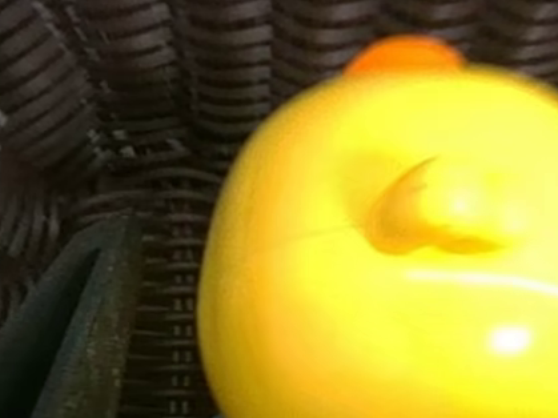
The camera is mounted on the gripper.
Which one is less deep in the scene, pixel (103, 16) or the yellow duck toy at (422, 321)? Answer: When pixel (103, 16) and the yellow duck toy at (422, 321) are compared by distance to the camera, the closer is the yellow duck toy at (422, 321).
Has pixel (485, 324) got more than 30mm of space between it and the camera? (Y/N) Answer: Y
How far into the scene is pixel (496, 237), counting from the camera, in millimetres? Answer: Looking through the camera, pixel (496, 237) is about 71mm away.
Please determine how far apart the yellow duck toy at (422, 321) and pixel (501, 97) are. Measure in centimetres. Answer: The segment joining the yellow duck toy at (422, 321) and pixel (501, 97) has a length of 2.5cm.
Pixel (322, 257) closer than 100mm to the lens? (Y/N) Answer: Y
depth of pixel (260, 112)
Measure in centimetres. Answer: Seen from the camera, pixel (260, 112) lies at a depth of 19.5cm.
